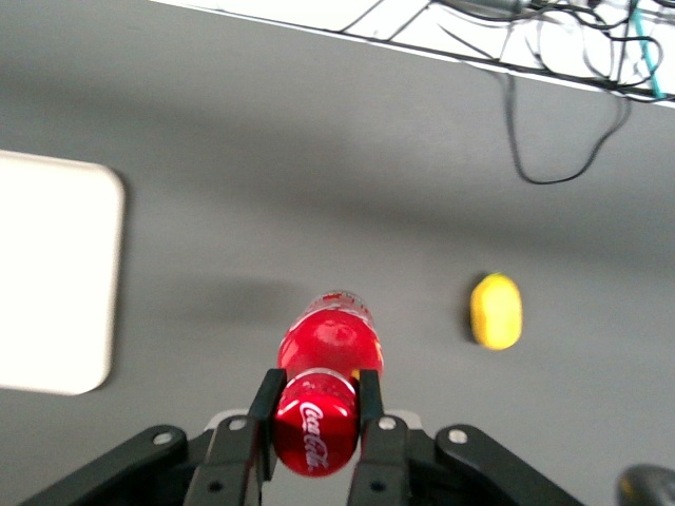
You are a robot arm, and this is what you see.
Locate the bottle with one point.
column 321, row 411

